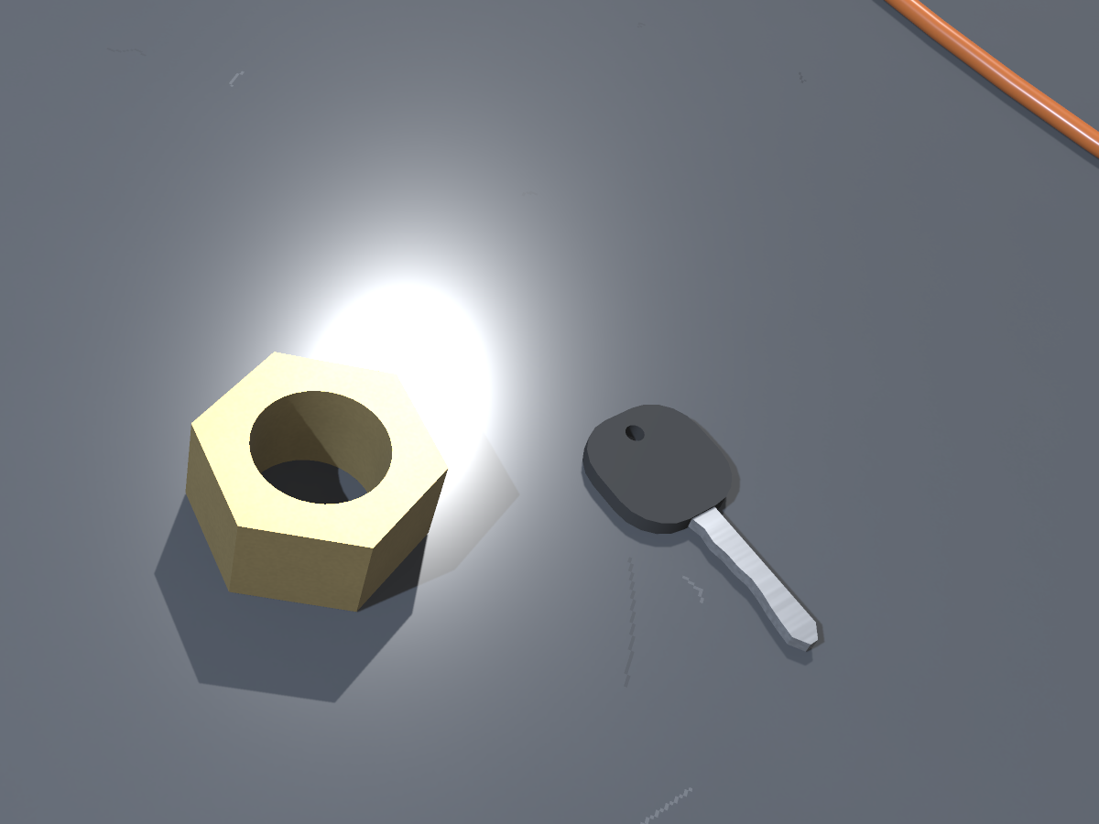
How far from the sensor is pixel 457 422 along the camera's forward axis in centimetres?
29.3

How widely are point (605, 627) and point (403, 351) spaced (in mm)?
72

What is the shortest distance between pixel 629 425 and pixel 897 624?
65 mm

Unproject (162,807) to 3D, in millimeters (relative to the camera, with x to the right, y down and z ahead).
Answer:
(-60, 61, 230)

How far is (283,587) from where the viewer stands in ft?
0.836

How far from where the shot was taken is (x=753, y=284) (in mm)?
339

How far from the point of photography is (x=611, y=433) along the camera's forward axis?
295 millimetres

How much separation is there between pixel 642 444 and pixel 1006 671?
3.24 inches

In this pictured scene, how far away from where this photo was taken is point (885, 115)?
0.393 meters

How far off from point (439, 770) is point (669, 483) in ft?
0.251

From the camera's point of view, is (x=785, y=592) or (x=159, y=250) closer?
(x=785, y=592)

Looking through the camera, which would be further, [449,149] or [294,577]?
[449,149]

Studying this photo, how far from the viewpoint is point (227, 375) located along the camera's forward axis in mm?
287

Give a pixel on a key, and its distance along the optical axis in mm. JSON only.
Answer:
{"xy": [683, 496], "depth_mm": 290}

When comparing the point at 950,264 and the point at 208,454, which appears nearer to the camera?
the point at 208,454

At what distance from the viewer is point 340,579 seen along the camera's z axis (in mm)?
252

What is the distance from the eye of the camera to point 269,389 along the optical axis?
0.261m

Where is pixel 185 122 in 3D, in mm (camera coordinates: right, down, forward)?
(-80, -64, 328)
